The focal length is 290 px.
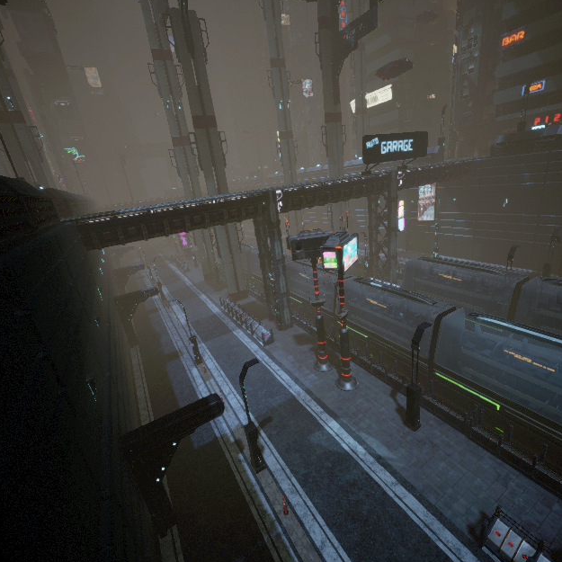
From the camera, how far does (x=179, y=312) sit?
108 ft

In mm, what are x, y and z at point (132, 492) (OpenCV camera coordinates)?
(-4815, 6865, 9327)

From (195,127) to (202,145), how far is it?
63.6 inches

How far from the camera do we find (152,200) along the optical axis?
6664cm

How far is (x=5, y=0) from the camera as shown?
1900 centimetres

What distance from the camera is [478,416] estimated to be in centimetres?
1357

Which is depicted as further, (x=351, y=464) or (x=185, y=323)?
(x=185, y=323)

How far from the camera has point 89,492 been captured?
6.39 m

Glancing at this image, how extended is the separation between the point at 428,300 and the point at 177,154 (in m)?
33.8

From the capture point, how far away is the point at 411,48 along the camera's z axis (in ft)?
166

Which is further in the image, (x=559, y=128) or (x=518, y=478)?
(x=559, y=128)

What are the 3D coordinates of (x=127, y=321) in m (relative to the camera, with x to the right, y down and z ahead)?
(-13.77, 3.64, 25.86)

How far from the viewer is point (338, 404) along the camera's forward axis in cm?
1677

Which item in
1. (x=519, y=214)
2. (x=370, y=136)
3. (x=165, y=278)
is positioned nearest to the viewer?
(x=370, y=136)

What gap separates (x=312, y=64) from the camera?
70312mm

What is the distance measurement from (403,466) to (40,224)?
59.1 ft

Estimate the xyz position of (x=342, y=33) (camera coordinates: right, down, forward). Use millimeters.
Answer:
(6414, -25890, 30303)

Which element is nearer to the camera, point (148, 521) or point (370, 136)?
point (148, 521)

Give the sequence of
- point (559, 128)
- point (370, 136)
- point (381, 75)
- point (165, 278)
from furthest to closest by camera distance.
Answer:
point (165, 278) → point (381, 75) → point (559, 128) → point (370, 136)

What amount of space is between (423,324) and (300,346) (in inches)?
452

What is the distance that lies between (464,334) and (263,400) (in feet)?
39.2

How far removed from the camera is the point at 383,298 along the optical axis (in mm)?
20370

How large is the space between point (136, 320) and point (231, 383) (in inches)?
708
